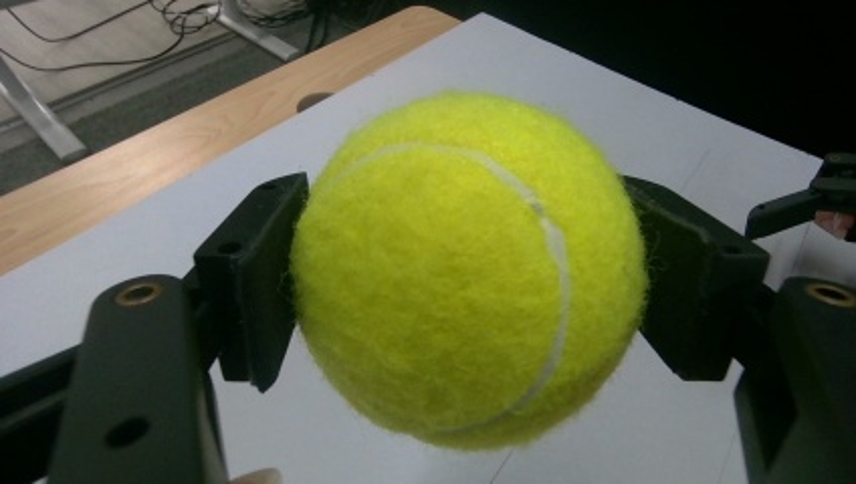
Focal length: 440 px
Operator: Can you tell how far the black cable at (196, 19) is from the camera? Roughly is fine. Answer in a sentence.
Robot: Measured from the camera, the black cable at (196, 19) is 186 centimeters away.
